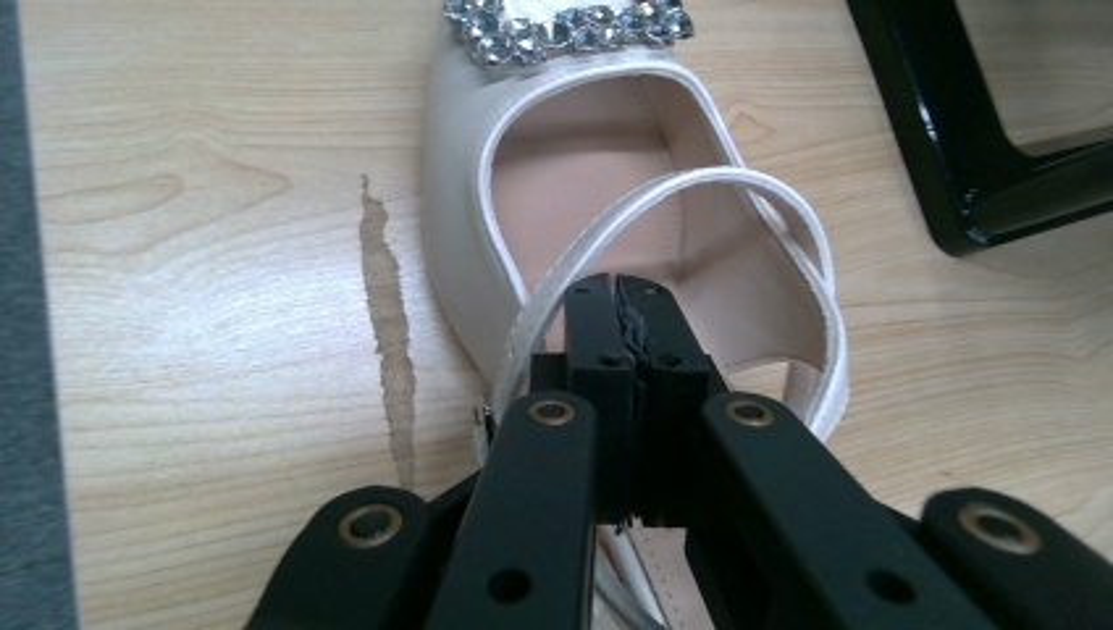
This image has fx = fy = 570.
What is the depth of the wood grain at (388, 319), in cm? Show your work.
True span ≈ 8.2 cm
Endpoints: (366, 176), (414, 480)
Span in pixels = √((414 - 366)² + (480 - 176)²) = 308 px
Distance = focal length · true span / span in pixels = 570 · 8.2 / 308 = 15.2 cm
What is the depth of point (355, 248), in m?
0.152
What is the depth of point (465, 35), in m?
0.130
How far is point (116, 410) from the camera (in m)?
0.131
